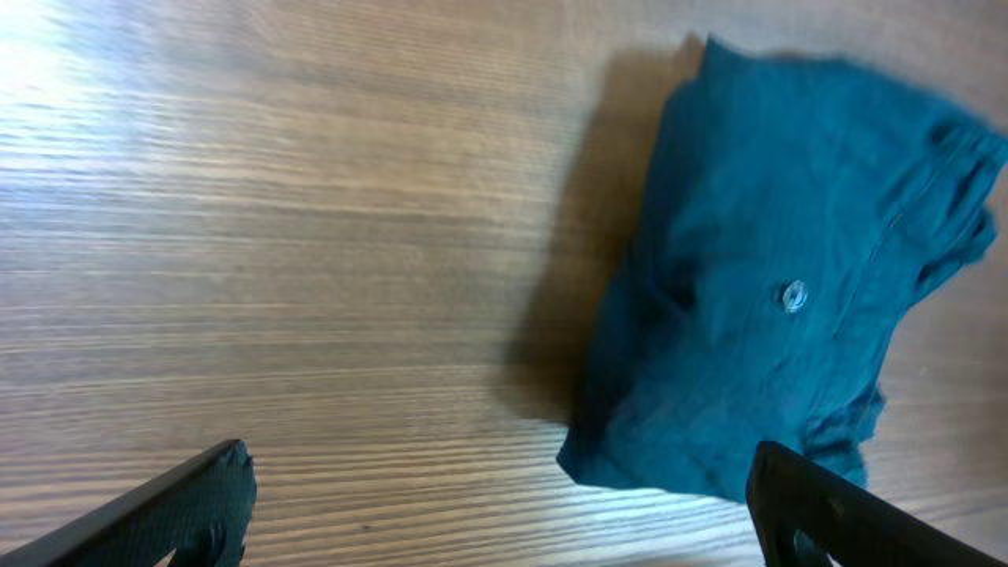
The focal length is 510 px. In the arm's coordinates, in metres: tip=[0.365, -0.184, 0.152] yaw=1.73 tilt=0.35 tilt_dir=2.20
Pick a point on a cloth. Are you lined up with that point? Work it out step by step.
Cloth: pixel (824, 170)
Going straight down, the gripper lands at: (396, 257)
Error right in the picture: about 0.202 m
Error up in the picture: about 0.042 m
Picture right, in the arm's axes = (cos(yaw), sin(yaw)) = (cos(1.73), sin(1.73)) = (-0.159, 0.987)
Picture up, in the arm's axes = (-sin(yaw), cos(yaw)) = (-0.987, -0.159)
Move = error right * picture right + error up * picture up = 0.202 * (-0.159, 0.987) + 0.042 * (-0.987, -0.159) = (-0.074, 0.193) m
New position = tip + move = (0.365, -0.184) + (-0.074, 0.193) = (0.291, 0.009) m
Distance to move = sqrt((-0.074)^2 + 0.193^2) = 0.207 m
Lined up (within 0.02 m)? 0.207 >= 0.02, so no
